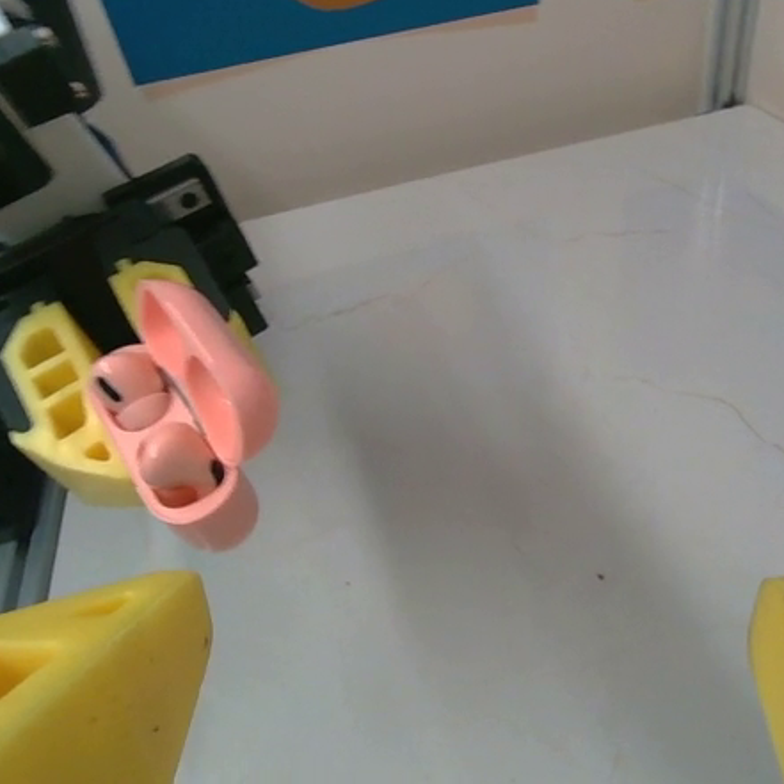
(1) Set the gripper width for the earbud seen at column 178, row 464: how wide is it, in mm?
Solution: roughly 15 millimetres
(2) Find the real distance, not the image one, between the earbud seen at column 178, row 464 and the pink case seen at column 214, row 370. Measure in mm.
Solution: roughly 24 millimetres
